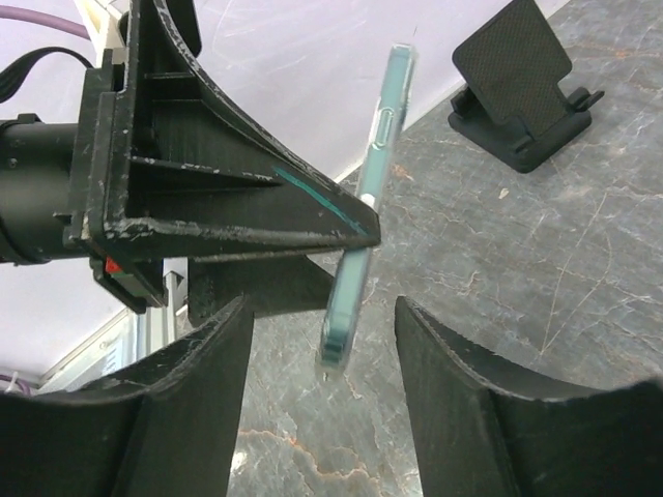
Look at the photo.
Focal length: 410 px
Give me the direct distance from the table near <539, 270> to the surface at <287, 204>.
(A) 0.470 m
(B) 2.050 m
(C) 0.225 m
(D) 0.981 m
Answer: (C)
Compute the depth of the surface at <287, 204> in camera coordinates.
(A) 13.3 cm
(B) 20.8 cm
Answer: (A)
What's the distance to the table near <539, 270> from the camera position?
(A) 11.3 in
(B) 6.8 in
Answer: (A)
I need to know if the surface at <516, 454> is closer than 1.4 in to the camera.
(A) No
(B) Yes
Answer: (A)
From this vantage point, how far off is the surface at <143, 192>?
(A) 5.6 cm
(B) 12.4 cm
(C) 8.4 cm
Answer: (B)
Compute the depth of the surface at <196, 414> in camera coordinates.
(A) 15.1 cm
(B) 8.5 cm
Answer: (B)
